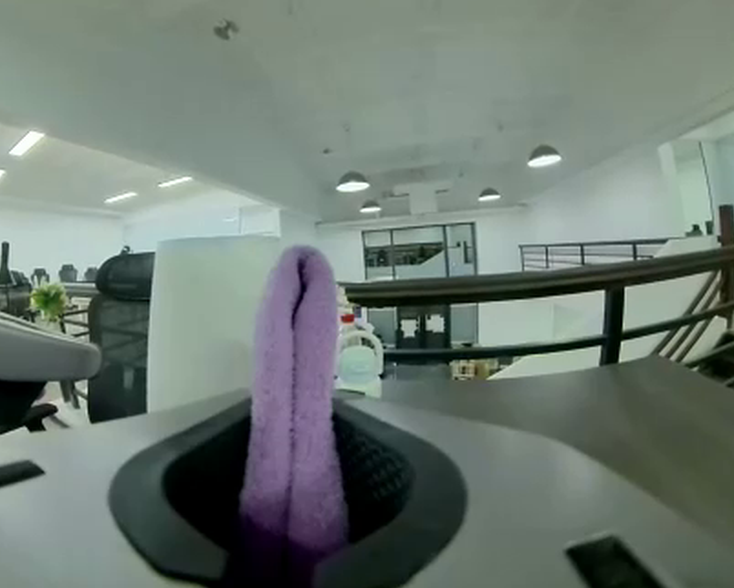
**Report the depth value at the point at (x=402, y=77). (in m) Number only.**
2.98

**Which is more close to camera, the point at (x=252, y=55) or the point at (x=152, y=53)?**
point at (x=152, y=53)

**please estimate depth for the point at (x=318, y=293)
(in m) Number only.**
0.10

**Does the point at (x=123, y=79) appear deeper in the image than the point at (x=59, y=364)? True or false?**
True.

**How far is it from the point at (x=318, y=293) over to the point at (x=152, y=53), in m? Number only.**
3.14

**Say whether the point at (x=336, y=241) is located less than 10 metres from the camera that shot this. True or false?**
True.

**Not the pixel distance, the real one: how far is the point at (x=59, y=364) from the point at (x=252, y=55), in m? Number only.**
3.48

